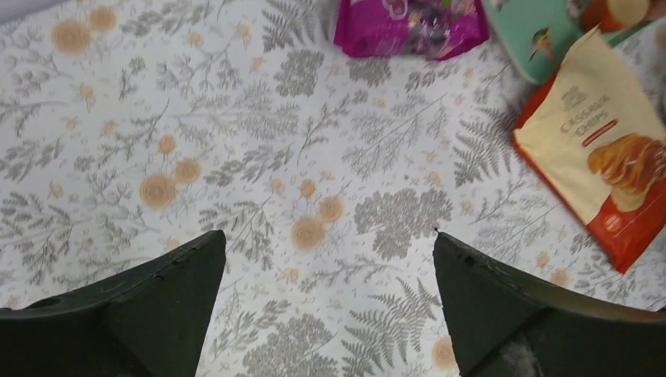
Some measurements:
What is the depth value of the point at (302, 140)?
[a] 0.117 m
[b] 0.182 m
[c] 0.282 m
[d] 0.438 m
[d]
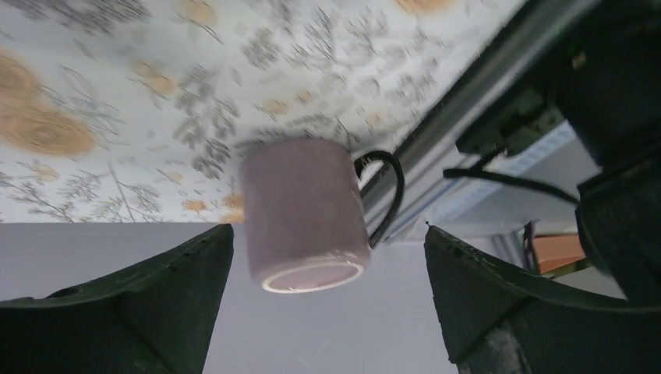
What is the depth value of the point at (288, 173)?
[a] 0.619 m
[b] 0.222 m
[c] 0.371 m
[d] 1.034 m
[b]
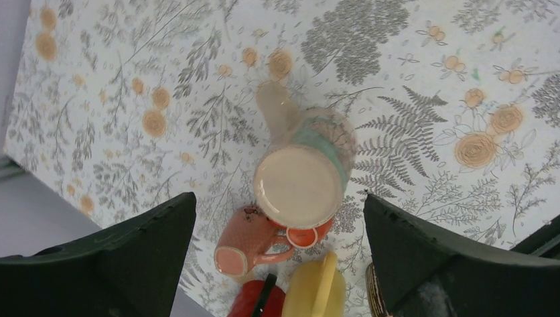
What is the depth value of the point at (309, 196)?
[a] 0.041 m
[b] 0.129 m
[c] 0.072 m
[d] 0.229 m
[d]
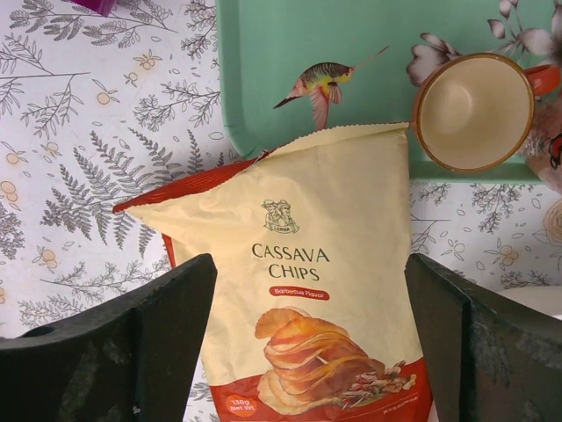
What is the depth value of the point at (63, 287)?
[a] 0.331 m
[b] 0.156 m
[a]
